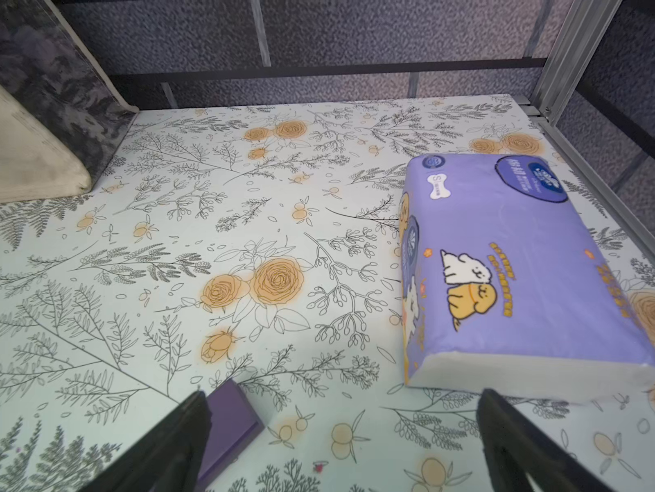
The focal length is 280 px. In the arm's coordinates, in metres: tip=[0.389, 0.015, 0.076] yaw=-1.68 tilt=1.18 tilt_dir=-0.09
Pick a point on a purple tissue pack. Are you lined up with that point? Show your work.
Purple tissue pack: pixel (520, 320)
Going straight down, the gripper lands at: (345, 440)
Error right in the image ≈ 0.079 m
Error up in the image ≈ 0.034 m
Image right, in the arm's axes = (cos(yaw), sin(yaw)) = (cos(-1.68), sin(-1.68)) = (-0.109, -0.994)
Image up, in the arm's axes = (-sin(yaw), cos(yaw)) = (0.994, -0.109)
Move = error right · image right + error up · image up = 0.079 · (-0.109, -0.994) + 0.034 · (0.994, -0.109) = (0.025, -0.082) m
New position = tip + move = (0.389, 0.015) + (0.025, -0.082) = (0.414, -0.067) m
Distance to move = √(0.025² + (-0.082)²) = 0.086 m
Lined up (within 0.02 m)? 0.086 ≥ 0.02, so no
